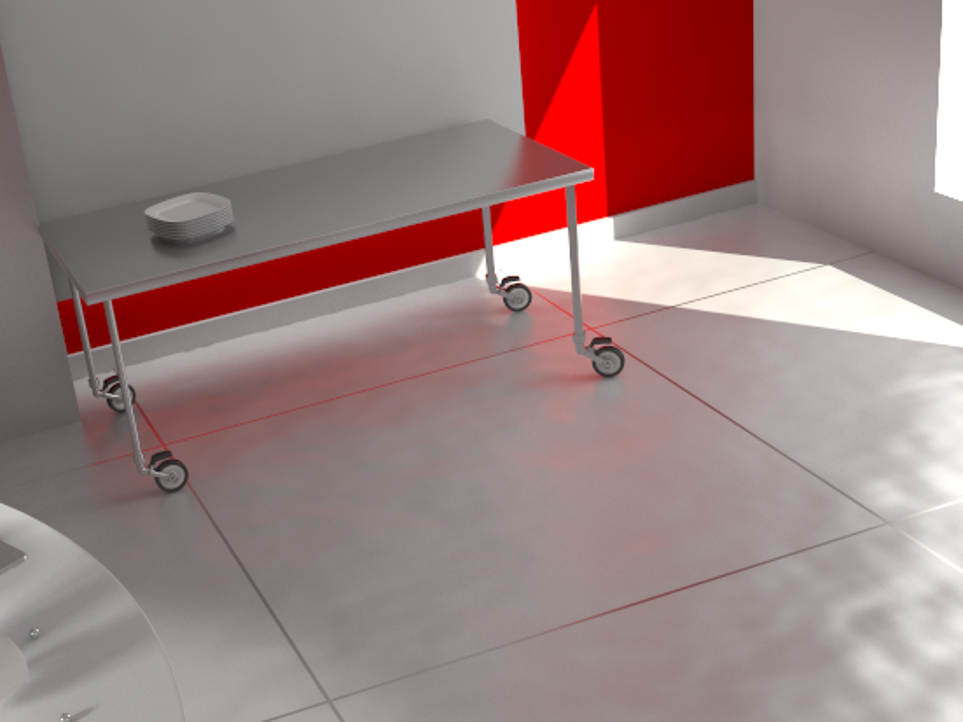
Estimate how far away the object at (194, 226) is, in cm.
456.8
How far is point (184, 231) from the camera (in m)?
4.562
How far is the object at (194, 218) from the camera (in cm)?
455.5
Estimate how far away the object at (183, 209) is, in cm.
455.0
